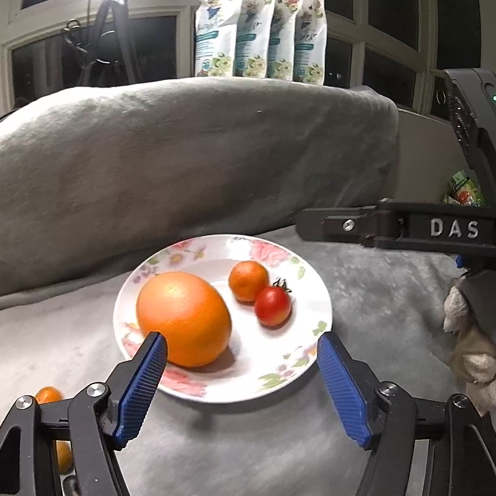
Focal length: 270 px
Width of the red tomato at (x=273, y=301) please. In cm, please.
It measures about 3.1 centimeters.
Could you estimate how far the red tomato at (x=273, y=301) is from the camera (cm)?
The red tomato at (x=273, y=301) sits about 21.4 centimeters away.
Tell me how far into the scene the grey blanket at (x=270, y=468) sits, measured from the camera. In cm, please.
Somewhere near 13.3 centimeters.
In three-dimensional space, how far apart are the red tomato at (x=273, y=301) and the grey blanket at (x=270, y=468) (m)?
Straight line: 0.128 meters.
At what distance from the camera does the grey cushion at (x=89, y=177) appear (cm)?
It's about 20.1 centimeters away.
